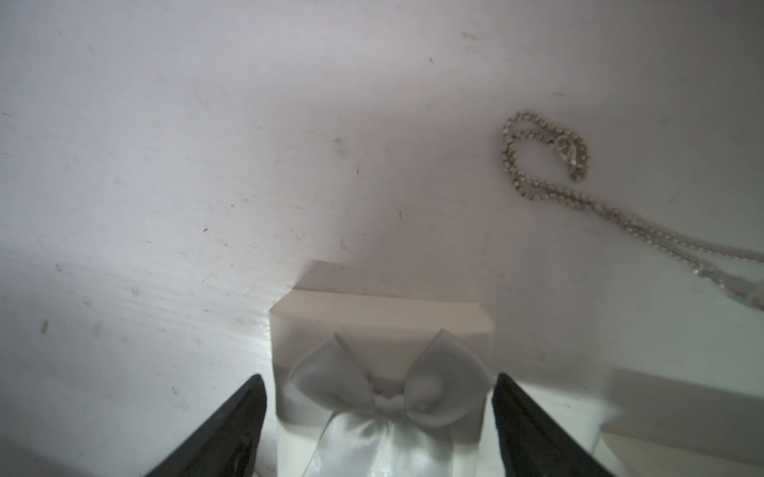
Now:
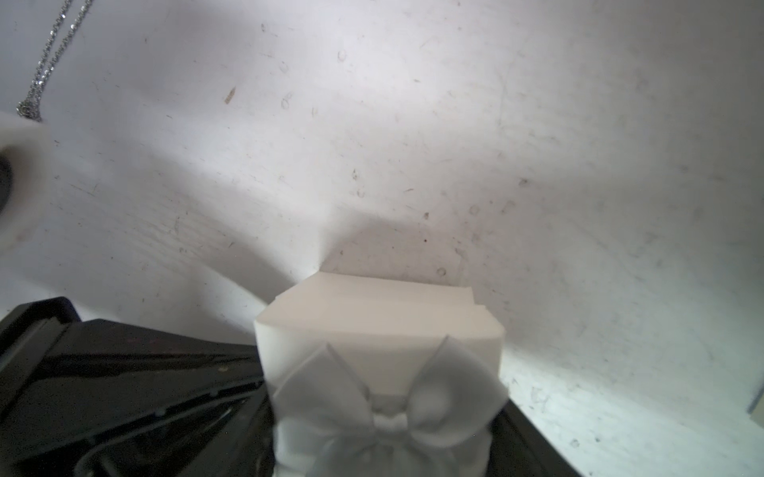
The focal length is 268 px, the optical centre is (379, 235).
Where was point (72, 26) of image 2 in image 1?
out of view
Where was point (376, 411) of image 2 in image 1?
moved
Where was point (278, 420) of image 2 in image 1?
moved
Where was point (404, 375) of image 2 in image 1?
moved
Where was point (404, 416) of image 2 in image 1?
moved
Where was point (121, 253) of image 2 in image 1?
out of view
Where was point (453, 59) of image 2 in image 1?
[230, 294]
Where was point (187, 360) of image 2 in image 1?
moved
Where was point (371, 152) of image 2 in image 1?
[181, 373]
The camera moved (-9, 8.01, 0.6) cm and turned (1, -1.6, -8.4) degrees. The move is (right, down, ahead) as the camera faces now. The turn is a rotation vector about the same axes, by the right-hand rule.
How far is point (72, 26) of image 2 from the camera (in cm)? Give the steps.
Same point in image 1: out of view, so can't triangulate
Depth by eye ≈ 13.5 cm
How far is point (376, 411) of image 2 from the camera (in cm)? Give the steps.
Same point in image 1: it moved, so can't triangulate
Depth by eye ≈ 7.3 cm
